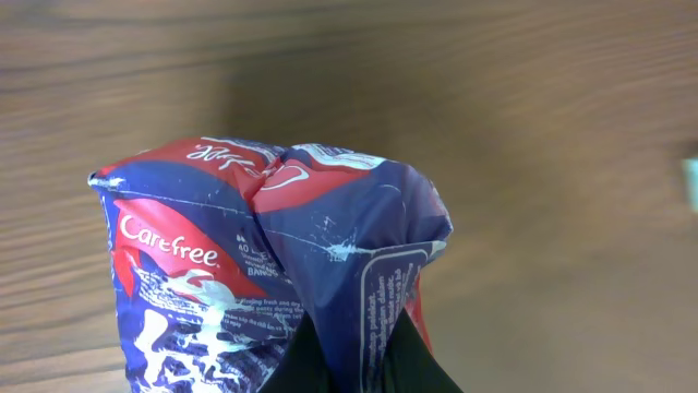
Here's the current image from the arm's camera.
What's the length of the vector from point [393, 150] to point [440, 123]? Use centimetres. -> Estimated: 4.0 cm.
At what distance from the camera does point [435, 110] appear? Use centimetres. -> Close to 25.3 cm.
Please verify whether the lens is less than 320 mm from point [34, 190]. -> yes
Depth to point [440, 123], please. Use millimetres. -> I'd say 254 mm.
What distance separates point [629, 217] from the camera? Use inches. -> Looks like 10.8 in.
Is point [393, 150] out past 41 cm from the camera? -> no
